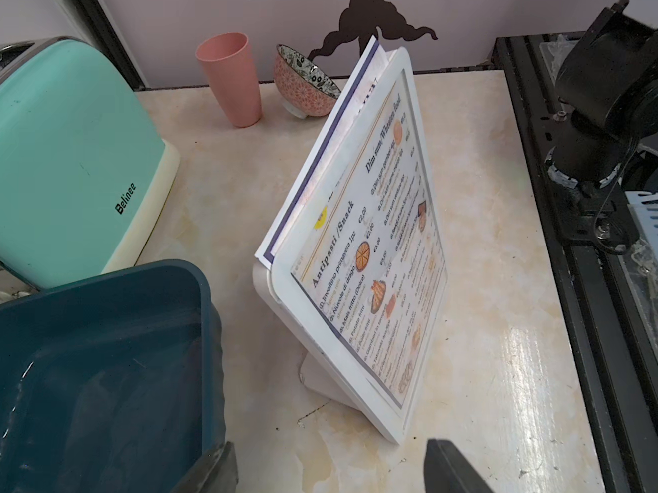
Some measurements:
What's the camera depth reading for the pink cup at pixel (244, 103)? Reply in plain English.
52.0 cm from the camera.

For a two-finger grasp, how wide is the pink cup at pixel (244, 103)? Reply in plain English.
That'd be about 7.0 cm.

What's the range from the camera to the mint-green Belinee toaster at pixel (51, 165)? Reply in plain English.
Roughly 32.1 cm.

